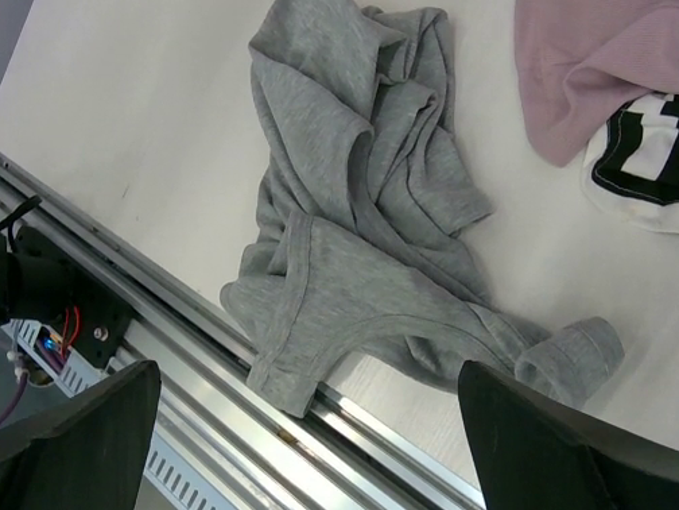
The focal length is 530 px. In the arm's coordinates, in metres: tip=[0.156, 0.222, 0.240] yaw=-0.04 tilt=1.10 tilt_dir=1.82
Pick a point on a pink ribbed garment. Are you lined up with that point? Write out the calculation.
Pink ribbed garment: at (600, 39)
Where the gripper would land if lowered vertically: (481, 380)
Error right in the image ~ 0.086 m
Error up in the image ~ 0.205 m
Image right, in the arm's axes = (cos(yaw), sin(yaw)) = (cos(-0.04), sin(-0.04)) = (0.999, -0.040)
Image up, in the arm's axes = (-sin(yaw), cos(yaw)) = (0.040, 0.999)
Move = error right * image right + error up * image up = 0.086 * (0.999, -0.040) + 0.205 * (0.040, 0.999) = (0.094, 0.201) m
New position = tip + move = (0.156, 0.222) + (0.094, 0.201) = (0.250, 0.423) m
Distance to move = sqrt(0.094**2 + 0.201**2) = 0.222 m
Lined up (within 0.02 m)? 0.222 >= 0.02, so no
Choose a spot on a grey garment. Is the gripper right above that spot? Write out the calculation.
Grey garment: at (357, 265)
Where the gripper would land if lowered vertically: (481, 380)
Error right in the image ~ -0.060 m
Error up in the image ~ 0.072 m
Image right, in the arm's axes = (cos(yaw), sin(yaw)) = (cos(-0.04), sin(-0.04)) = (0.999, -0.040)
Image up, in the arm's axes = (-sin(yaw), cos(yaw)) = (0.040, 0.999)
Move = error right * image right + error up * image up = -0.060 * (0.999, -0.040) + 0.072 * (0.040, 0.999) = (-0.057, 0.074) m
New position = tip + move = (0.156, 0.222) + (-0.057, 0.074) = (0.099, 0.296) m
Distance to move = sqrt((-0.057)**2 + 0.074**2) = 0.093 m
Lined up (within 0.02 m)? 0.093 >= 0.02, so no
